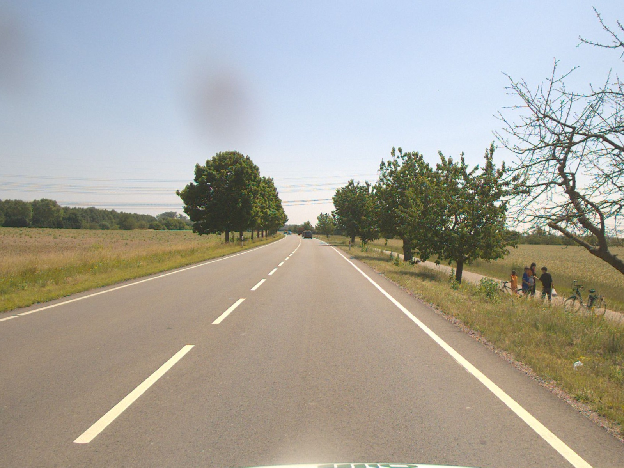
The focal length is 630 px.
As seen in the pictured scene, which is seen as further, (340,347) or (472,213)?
(472,213)

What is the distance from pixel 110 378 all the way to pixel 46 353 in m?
1.74

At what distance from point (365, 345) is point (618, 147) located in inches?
206

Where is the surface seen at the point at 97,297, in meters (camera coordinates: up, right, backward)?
(-1.35, -4.77, -14.22)

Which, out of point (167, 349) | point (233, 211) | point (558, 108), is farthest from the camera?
point (233, 211)

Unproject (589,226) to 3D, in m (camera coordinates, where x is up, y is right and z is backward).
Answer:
(0.14, 5.07, -11.36)

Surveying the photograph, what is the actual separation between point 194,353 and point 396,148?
32.9 m

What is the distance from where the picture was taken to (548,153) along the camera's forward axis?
12435 mm

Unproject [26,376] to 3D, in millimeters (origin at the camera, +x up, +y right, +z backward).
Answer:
(-1413, -2973, -6677)

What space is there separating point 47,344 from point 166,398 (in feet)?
11.4

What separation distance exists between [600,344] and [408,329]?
9.38 ft

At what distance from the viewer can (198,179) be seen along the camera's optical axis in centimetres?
6759

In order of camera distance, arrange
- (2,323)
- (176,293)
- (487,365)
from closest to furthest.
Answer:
(487,365) < (2,323) < (176,293)

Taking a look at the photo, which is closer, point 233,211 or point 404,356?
point 404,356

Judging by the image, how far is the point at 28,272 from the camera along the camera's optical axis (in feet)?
62.3

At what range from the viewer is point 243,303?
13374 mm

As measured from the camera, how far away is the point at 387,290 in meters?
16.6

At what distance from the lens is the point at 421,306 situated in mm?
13056

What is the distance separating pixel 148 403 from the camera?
223 inches

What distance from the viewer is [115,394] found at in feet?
19.6

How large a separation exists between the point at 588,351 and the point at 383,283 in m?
10.9

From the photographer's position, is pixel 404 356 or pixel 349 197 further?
pixel 349 197

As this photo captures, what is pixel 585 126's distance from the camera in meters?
11.1
